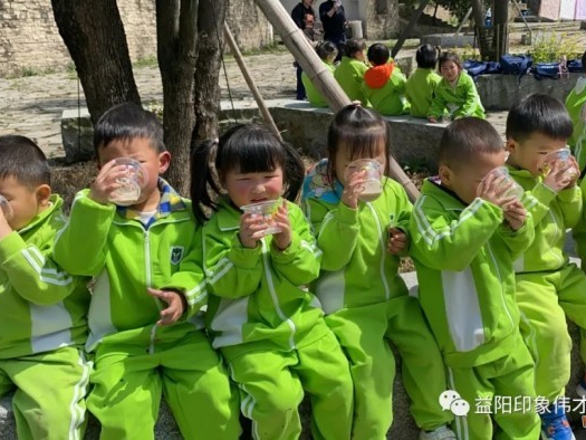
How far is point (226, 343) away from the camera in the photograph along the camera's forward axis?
2340 mm

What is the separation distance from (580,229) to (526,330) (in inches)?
23.2

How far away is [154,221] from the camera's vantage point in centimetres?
241

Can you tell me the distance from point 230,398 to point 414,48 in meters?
20.7

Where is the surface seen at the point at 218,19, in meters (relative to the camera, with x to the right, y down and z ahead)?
(-0.50, -1.33, 4.63)

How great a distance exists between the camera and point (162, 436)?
2.34m

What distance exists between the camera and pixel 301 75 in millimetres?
9691

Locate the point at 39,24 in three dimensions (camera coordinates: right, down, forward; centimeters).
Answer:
(-672, -521, 1872)

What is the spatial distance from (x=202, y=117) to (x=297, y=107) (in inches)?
120

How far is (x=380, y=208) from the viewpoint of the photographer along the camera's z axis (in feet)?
8.60

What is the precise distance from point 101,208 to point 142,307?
412 mm

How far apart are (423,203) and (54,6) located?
278cm

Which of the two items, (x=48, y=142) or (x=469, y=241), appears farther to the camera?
(x=48, y=142)

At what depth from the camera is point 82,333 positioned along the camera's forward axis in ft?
7.86

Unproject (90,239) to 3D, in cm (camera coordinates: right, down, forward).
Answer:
(-62, 6, 216)

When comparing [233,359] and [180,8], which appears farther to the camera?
[180,8]

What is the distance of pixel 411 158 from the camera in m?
7.16

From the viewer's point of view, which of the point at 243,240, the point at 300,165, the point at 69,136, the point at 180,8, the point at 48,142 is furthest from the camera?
the point at 48,142

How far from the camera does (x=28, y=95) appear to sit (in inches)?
544

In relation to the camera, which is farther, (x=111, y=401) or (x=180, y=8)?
(x=180, y=8)

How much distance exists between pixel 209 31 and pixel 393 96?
11.9ft

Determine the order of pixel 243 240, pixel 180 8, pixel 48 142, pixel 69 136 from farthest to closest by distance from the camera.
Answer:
pixel 48 142
pixel 69 136
pixel 180 8
pixel 243 240

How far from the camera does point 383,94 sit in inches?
310
